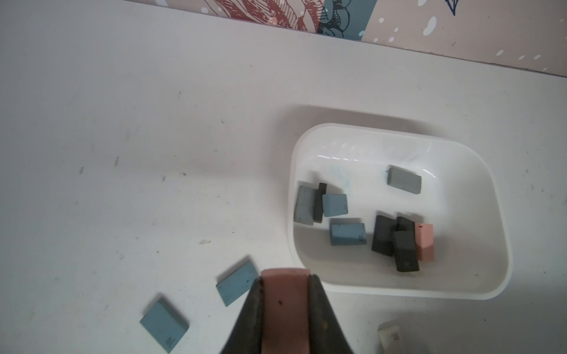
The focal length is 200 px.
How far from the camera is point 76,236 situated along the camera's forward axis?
229 millimetres

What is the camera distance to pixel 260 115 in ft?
0.97

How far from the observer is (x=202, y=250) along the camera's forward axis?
9.39 inches

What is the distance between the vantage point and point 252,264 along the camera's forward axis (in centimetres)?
23.6

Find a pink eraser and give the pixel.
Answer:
(285, 306)

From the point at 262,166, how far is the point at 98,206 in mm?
202

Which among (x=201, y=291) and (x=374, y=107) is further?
(x=374, y=107)

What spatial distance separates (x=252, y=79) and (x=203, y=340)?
0.32m

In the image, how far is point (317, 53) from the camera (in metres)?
0.34

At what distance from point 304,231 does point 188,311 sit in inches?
6.15

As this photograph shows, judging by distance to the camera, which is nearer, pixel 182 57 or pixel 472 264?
pixel 472 264

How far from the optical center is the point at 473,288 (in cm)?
20.6

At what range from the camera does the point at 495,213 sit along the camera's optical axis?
235 millimetres

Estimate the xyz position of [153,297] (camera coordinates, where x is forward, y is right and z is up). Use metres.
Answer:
(0.221, -0.144, -0.130)

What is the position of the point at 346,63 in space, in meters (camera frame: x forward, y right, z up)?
(0.339, 0.110, 0.175)

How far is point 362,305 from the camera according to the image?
0.792 feet

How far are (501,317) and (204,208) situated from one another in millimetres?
403

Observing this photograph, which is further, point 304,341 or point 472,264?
point 472,264
